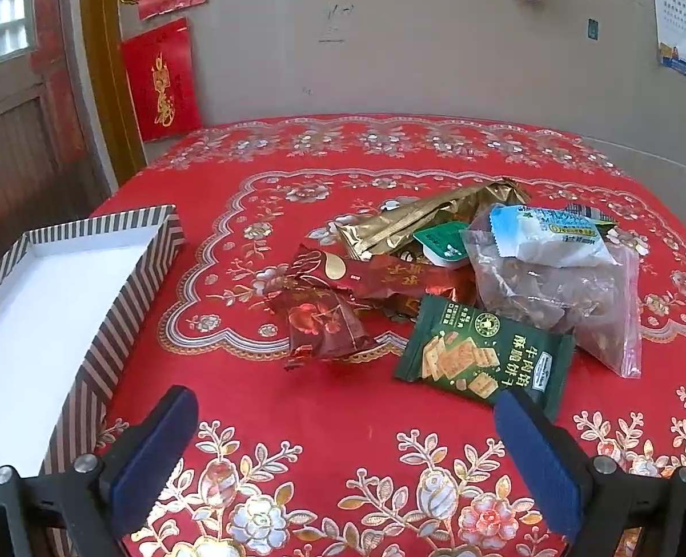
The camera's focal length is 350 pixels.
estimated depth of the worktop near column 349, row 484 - 14 cm.
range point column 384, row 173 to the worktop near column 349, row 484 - 34 cm.
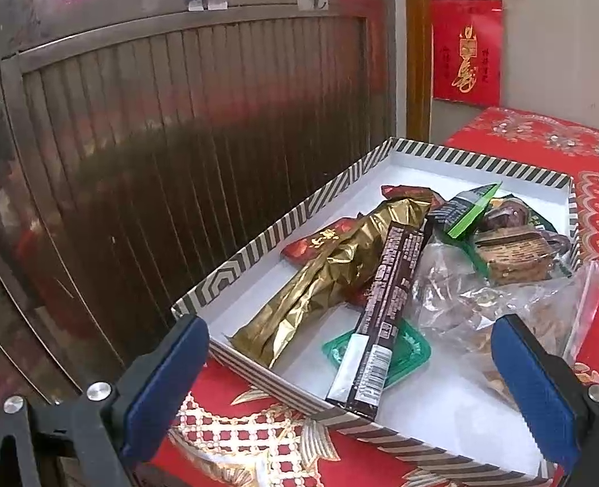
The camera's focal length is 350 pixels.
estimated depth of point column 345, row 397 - 16 cm.
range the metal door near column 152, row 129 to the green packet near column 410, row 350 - 35 cm.
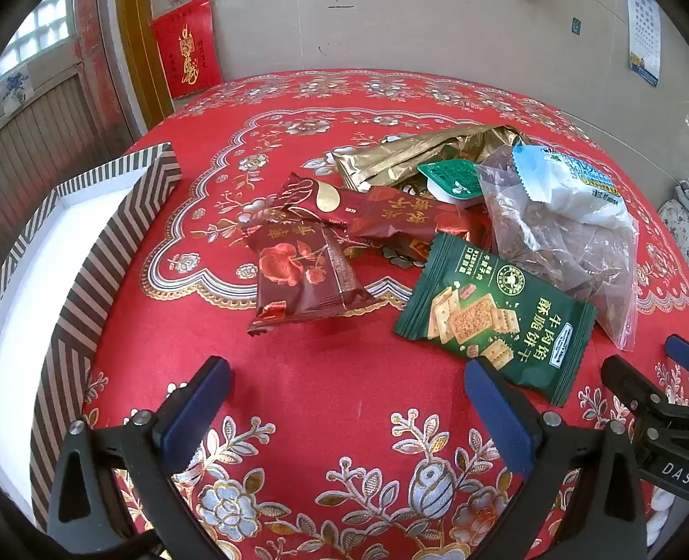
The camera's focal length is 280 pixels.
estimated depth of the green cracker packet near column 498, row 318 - 11 cm.
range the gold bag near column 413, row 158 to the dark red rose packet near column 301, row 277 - 13 cm.
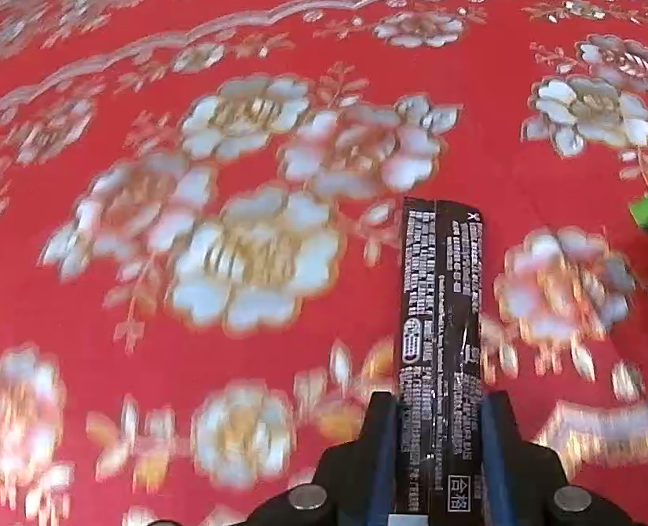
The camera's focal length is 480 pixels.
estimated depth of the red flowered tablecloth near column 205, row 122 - 20 cm.
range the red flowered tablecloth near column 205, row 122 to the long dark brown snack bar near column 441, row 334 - 14 cm.
